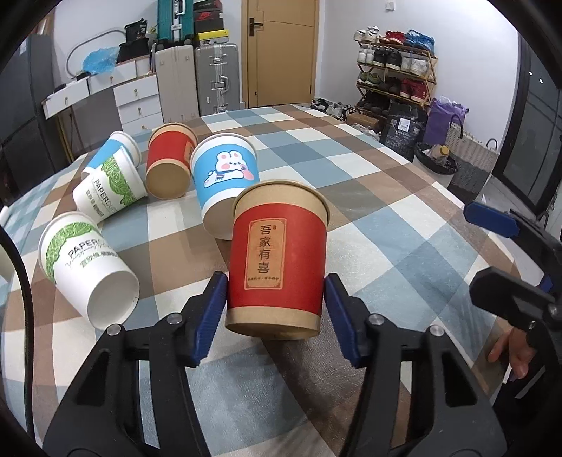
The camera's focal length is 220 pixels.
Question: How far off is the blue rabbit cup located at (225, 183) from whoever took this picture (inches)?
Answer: It's 6.8 in away.

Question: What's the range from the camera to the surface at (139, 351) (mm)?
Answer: 60 mm.

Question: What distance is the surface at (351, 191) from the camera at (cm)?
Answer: Estimated at 26.4 cm.

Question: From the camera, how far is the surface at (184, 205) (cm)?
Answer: Approximately 24.7 cm.

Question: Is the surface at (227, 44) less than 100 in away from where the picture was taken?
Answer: yes

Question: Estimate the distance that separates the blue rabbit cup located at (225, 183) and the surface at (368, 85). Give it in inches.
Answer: Straight line: 86.5 in.

